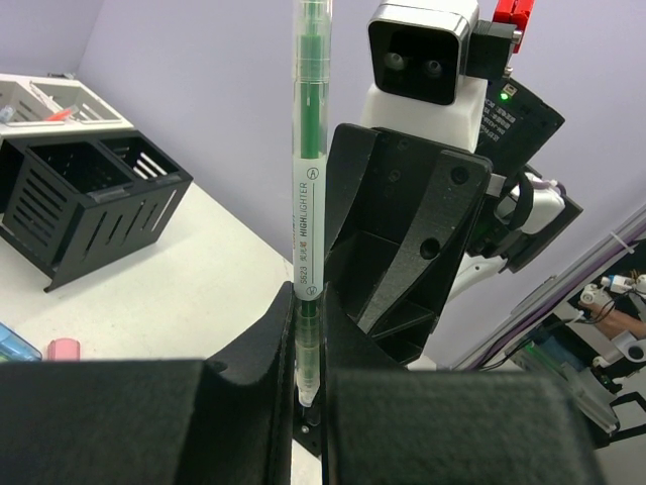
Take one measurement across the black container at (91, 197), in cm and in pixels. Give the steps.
Actual size ≈ 16.2 cm
Opposite edges: (90, 133), (100, 266)
Size in the image = √((100 − 90)² + (266 − 133)²) = 133 px
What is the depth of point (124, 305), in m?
0.48
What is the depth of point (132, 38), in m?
0.80
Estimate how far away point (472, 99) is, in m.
0.18
